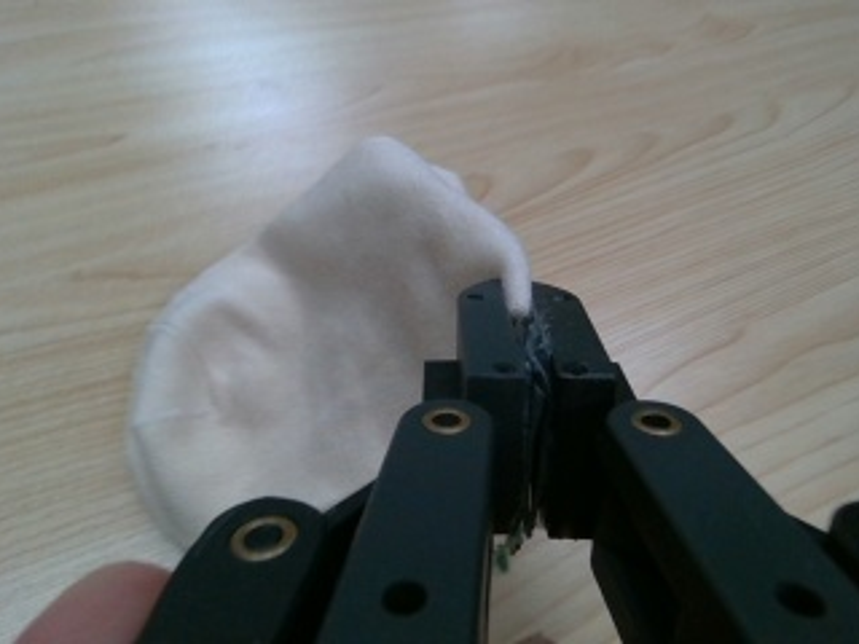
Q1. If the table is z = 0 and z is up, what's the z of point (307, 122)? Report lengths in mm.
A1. 0 mm

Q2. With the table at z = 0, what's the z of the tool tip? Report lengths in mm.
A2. 54 mm

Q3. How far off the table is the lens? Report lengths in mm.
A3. 149 mm

